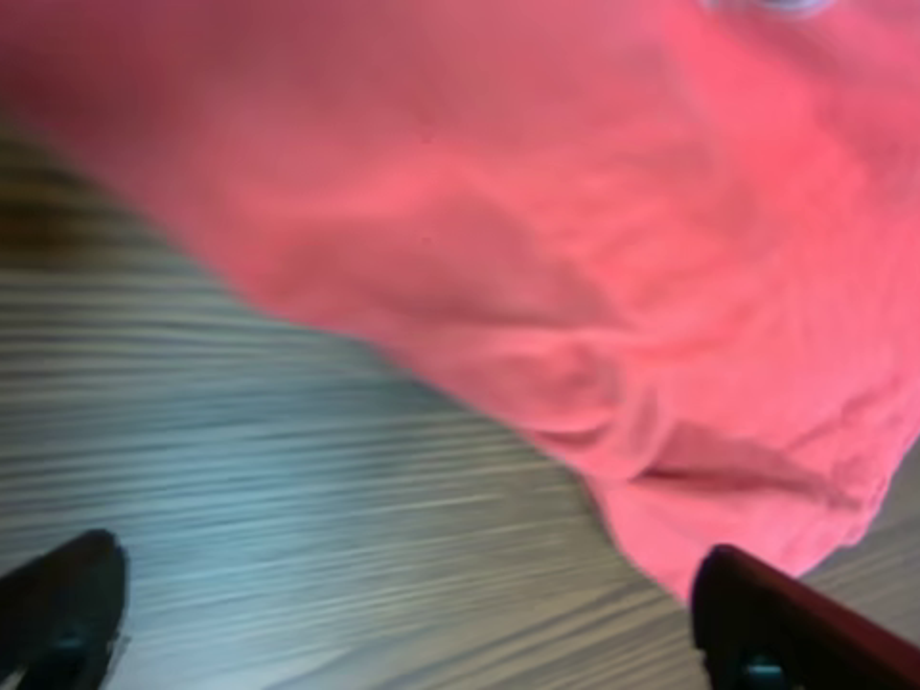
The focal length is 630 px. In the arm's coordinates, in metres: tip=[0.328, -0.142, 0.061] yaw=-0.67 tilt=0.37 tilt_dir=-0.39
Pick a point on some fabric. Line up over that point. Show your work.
Fabric: at (648, 211)
Going straight down, the gripper lands at: (312, 386)
Error right in the image: about 0.097 m
Error up in the image: about 0.041 m
Image right, in the arm's axes = (cos(yaw), sin(yaw)) = (cos(-0.67), sin(-0.67)) = (0.784, -0.621)
Image up, in the arm's axes = (-sin(yaw), cos(yaw)) = (0.621, 0.784)
Move = error right * image right + error up * image up = 0.097 * (0.784, -0.621) + 0.041 * (0.621, 0.784) = (0.102, -0.028) m
Target = tip + move = (0.328, -0.142) + (0.102, -0.028) = (0.430, -0.170) m
Length of the move = sqrt(0.102^2 + (-0.028)^2) = 0.106 m
Lined up to begin with (within 0.02 m)? 0.106 >= 0.02, so no
